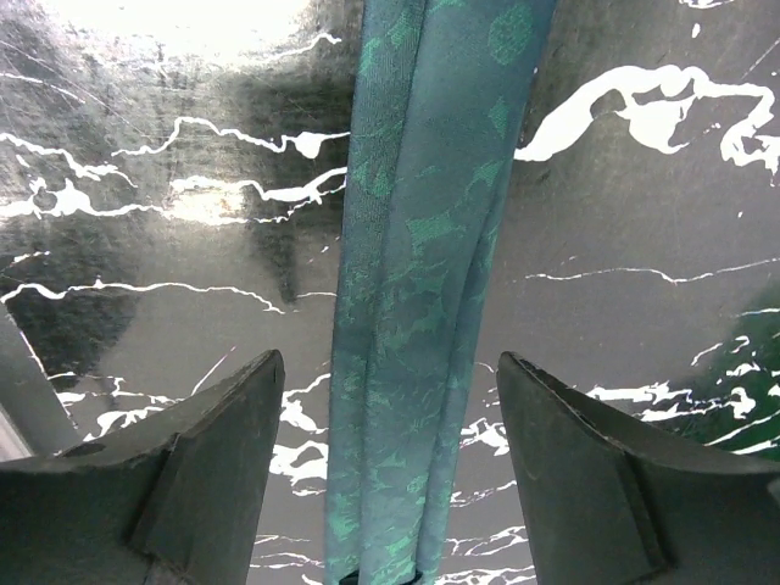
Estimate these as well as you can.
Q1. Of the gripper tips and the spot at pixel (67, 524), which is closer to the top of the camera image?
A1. the gripper tips

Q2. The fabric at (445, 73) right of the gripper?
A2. yes

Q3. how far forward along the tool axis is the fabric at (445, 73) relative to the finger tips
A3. roughly 3.1 cm

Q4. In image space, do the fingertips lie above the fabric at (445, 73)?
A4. no

